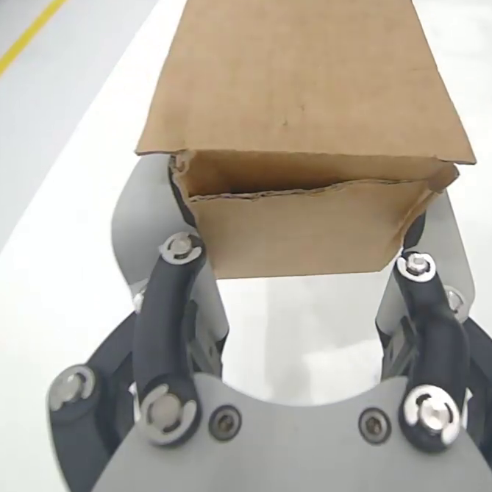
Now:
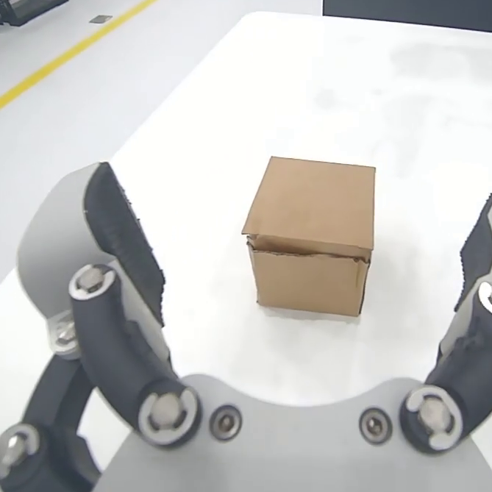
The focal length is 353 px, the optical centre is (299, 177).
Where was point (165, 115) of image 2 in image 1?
[112, 93]
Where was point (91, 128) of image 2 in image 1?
[79, 95]
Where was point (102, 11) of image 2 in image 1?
out of view
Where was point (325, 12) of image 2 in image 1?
out of view
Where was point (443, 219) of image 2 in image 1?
hidden
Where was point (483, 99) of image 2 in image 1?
[473, 18]
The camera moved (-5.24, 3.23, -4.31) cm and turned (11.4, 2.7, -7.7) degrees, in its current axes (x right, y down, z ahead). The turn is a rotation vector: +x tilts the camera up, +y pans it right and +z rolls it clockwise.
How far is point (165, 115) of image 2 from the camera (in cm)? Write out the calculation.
Match in image 1: (112, 93)
Lens distortion: small
With the camera's turn undone = (112, 93) rotated by (-11.4, -2.7, 7.7) degrees = (105, 138)
Disparity in x = 105 - 165 = -60 px
Pixels from centre = 105 - 299 = -194 px
Depth = (focal length * move right - pixels from centre * move ahead) / disparity = (353 * (-5.24) - (-194) * (-4.31)) / (-60) = (-1849.72 - 836.14) / (-60) = -2685.86 / (-60) = 44.8 cm
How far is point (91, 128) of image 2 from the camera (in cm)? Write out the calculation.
Match in image 1: (79, 95)
Lens distortion: too large to triangulate
Estimated depth ~ 146.3 cm
